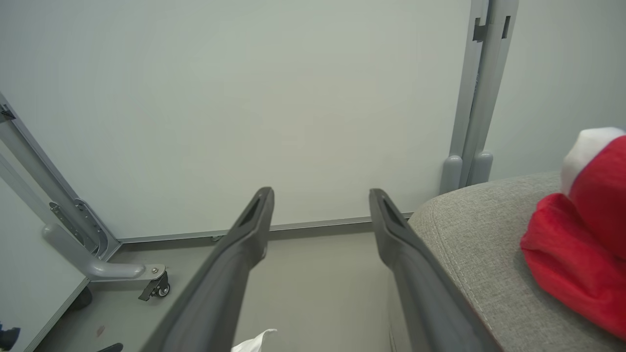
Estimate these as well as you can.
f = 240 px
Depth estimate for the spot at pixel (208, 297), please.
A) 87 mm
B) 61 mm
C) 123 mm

B

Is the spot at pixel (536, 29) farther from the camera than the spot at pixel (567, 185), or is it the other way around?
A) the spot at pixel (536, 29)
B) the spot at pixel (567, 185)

A

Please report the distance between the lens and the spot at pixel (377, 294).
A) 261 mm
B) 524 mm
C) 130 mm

B

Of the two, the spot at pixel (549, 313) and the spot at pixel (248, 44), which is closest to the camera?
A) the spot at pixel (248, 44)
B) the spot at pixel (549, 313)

B

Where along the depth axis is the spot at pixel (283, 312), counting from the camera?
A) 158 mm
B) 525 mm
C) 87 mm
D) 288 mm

B

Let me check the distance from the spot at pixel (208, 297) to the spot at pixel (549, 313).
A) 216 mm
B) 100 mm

A

